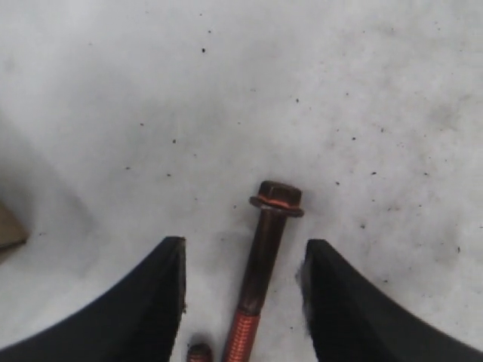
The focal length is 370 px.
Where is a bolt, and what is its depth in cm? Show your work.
Position in the image: (277, 199)
Edges: (252, 346), (280, 183)
Size in the image = √((280 - 252)² + (346 - 183)²) = 165 px
True size ≈ 6.2 cm
Distance from the camera = focal length · true size / size in the image = 370 · 6.2 / 165 = 13.9 cm
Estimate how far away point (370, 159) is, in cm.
14.8
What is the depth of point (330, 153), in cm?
14.7
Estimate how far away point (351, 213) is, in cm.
14.8
